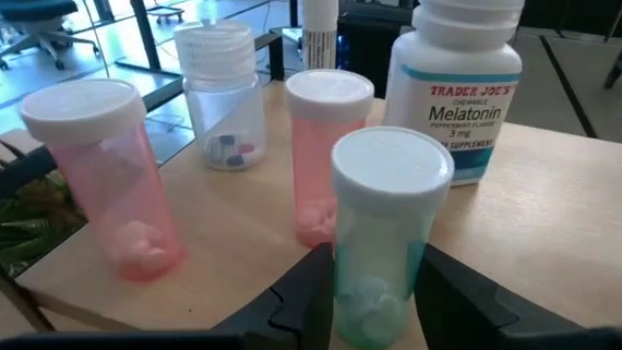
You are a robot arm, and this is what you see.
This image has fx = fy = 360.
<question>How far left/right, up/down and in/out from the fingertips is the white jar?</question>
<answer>Right 3.2 cm, up 5.0 cm, forward 4.5 cm.</answer>
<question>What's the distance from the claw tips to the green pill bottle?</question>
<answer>3.2 cm.</answer>
